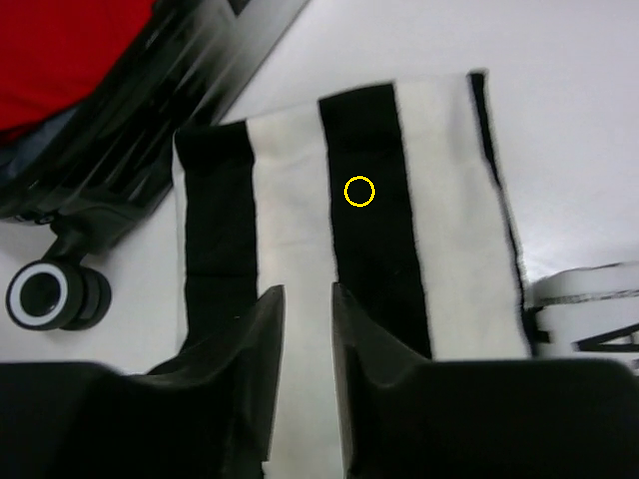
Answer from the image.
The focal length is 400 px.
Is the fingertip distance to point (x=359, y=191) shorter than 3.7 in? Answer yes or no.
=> no
